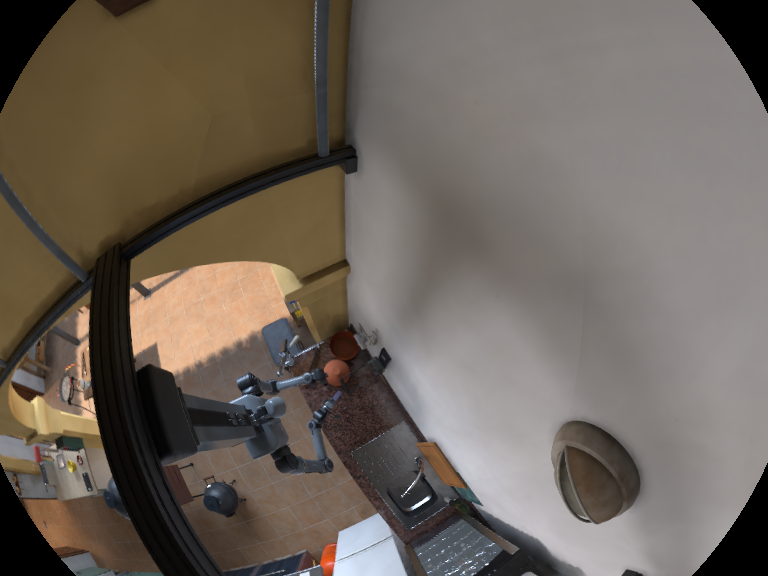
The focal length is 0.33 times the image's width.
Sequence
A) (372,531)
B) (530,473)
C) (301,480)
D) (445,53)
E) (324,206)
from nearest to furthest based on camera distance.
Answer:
(445,53) → (530,473) → (324,206) → (372,531) → (301,480)

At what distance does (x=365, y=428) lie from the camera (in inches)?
66.07

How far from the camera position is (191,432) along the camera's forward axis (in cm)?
41.3

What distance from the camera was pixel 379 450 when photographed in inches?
63.15

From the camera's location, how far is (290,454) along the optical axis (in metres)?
1.06

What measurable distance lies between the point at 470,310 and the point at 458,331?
108 millimetres

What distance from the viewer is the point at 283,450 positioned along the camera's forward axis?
103.8 cm

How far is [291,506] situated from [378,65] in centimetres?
335.1

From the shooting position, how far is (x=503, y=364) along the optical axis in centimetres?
53.7

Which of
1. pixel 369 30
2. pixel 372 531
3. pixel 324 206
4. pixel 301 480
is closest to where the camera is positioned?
pixel 369 30

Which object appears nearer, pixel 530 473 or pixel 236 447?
pixel 530 473

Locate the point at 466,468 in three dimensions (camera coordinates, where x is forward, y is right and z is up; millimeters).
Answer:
(1128, 465, -1016)

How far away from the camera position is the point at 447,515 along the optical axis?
4.468ft

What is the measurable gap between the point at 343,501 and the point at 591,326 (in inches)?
113.61

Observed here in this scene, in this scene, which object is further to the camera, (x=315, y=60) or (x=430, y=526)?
(x=430, y=526)

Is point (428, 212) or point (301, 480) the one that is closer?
point (428, 212)

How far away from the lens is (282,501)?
190.0 centimetres

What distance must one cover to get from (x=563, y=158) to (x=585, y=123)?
5.9 cm

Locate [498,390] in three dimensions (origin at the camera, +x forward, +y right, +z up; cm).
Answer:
(59.4, 30.6, -27.4)

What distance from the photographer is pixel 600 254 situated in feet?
0.81

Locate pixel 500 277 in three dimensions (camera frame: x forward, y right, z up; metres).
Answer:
(0.444, 0.219, 0.020)

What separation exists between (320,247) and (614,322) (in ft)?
3.60

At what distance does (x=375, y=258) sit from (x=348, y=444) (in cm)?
143.0
